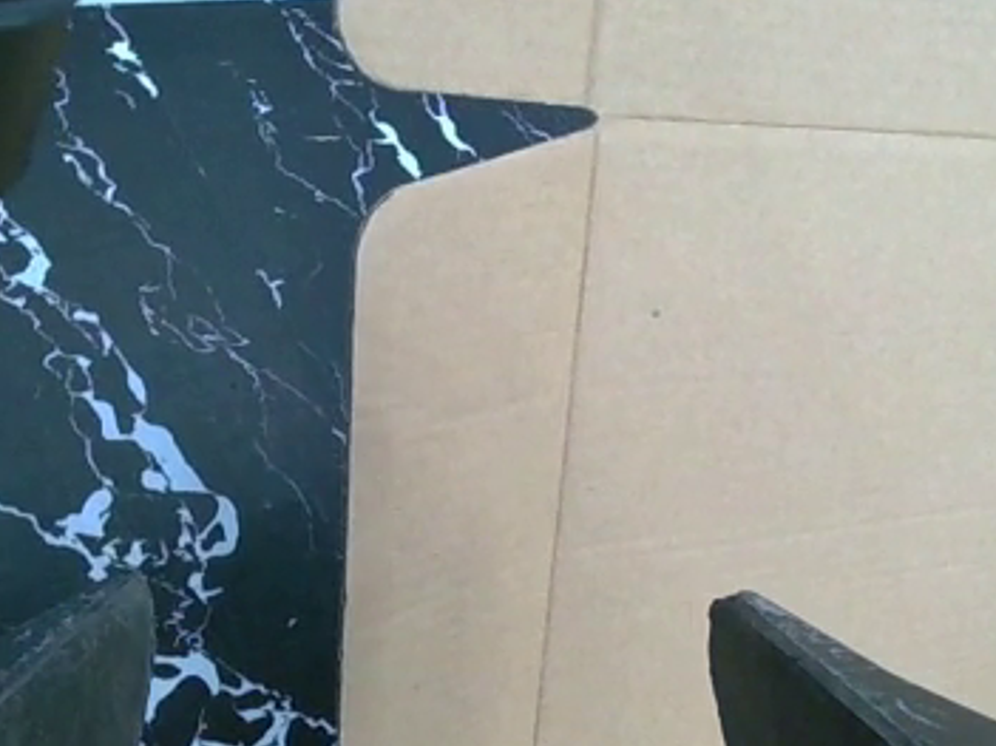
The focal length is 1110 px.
(1) gripper has to go left to reach the cardboard seen at <909, 313>?
Solution: No.
(2) What distance along the pointing axis separates the jaws from the cardboard seen at <909, 313>? Measure in centimeters.
Solution: 10.3
